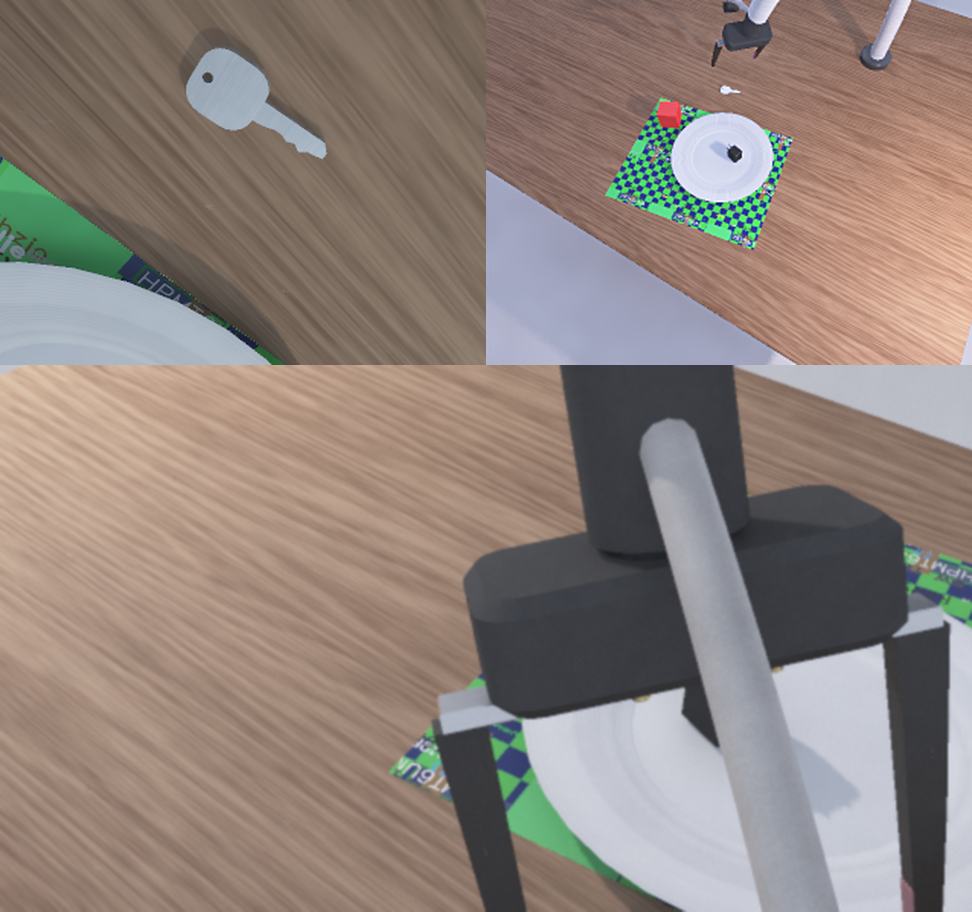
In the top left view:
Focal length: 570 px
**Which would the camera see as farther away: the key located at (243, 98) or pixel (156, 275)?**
pixel (156, 275)

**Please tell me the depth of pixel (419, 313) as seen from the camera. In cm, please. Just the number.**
24.0

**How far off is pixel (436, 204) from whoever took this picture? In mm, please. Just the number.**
215

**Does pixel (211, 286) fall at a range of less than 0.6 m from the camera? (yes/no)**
Yes

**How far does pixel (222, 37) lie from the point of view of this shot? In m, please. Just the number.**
0.203

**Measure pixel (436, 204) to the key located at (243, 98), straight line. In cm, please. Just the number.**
8.4

